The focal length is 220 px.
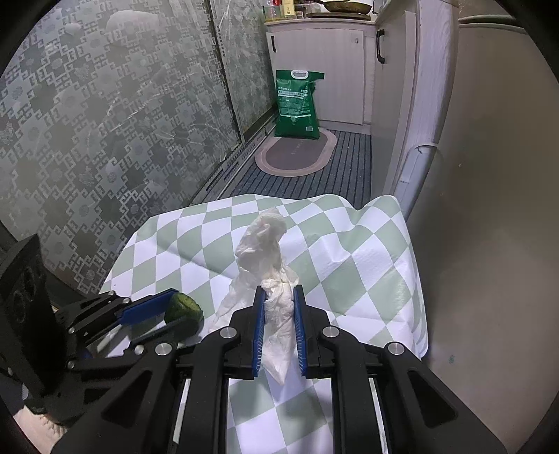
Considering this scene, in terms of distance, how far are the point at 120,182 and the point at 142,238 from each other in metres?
0.364

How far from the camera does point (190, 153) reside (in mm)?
659

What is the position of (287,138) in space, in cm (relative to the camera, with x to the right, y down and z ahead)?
(5.0, -56.3, 115.4)

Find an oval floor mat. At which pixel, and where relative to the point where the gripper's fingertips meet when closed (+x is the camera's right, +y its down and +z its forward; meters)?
[297, 155], offset (0.094, -0.441, 0.906)

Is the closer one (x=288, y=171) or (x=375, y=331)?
(x=375, y=331)

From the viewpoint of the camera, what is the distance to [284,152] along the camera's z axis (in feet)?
3.505

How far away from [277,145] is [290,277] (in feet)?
3.679

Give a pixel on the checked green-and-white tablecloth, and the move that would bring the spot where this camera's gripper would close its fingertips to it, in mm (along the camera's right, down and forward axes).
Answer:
(367, 272), offset (64, -9, 18)

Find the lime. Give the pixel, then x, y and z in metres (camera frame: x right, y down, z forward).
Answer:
[184,310], at (-0.067, 0.053, 0.137)

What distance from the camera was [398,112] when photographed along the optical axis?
0.302 metres

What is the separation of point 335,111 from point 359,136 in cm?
20.2

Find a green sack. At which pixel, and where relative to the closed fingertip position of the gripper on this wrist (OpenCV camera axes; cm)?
(297, 105), offset (10.2, -75.6, 89.6)

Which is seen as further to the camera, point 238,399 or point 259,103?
point 259,103

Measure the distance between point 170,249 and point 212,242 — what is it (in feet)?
0.167

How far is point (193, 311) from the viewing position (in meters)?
0.139

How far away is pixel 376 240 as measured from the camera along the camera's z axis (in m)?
0.158

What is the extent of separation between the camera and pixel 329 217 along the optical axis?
0.190 metres

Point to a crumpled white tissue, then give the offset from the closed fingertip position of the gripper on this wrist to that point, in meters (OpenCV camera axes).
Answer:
(269,265), offset (-0.006, -0.020, -0.016)

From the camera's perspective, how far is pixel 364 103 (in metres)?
0.979

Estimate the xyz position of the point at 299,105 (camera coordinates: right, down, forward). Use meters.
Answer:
(0.113, -0.718, 1.022)

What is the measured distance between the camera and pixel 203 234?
193 millimetres

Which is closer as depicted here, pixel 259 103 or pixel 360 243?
pixel 360 243
